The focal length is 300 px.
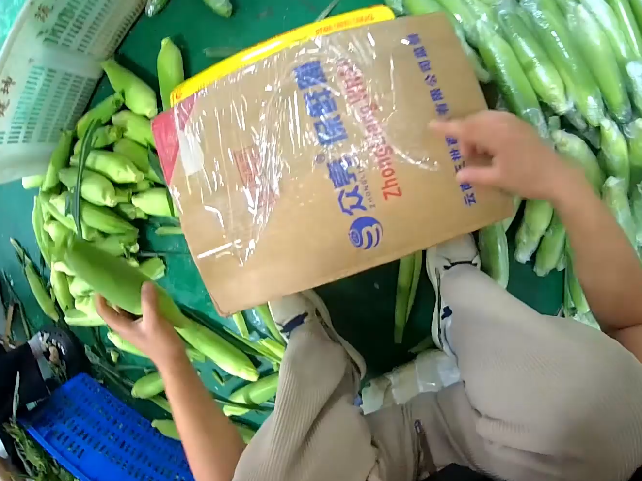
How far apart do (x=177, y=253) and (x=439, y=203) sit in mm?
535

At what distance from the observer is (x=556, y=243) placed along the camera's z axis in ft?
1.473

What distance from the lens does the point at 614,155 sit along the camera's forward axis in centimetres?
28.1

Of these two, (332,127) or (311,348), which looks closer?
(332,127)

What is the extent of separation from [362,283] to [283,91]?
0.392 metres

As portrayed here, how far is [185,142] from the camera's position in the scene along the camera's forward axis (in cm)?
34.4

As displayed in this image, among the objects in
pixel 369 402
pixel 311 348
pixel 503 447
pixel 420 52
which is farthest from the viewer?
pixel 369 402

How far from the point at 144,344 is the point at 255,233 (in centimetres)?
20.8

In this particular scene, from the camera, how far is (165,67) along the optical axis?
473mm

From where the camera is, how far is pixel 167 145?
34.7cm

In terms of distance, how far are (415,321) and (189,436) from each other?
1.564ft

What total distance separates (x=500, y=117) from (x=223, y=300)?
41.2 centimetres

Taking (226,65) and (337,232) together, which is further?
(226,65)

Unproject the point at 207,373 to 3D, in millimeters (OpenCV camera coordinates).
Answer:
(-285, 322, 641)

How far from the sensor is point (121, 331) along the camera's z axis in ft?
1.023

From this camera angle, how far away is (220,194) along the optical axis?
0.352 meters

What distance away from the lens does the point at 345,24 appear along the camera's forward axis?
39.5 cm

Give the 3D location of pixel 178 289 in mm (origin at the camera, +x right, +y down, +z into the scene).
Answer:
(-322, 109, 611)

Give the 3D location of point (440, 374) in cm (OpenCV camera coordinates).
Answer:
(23.3, 26.7, 51.5)

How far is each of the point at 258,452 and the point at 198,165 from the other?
330 millimetres

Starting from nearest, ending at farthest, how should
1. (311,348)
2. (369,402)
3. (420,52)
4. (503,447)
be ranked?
1. (503,447)
2. (420,52)
3. (311,348)
4. (369,402)

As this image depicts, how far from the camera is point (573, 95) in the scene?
0.292 meters
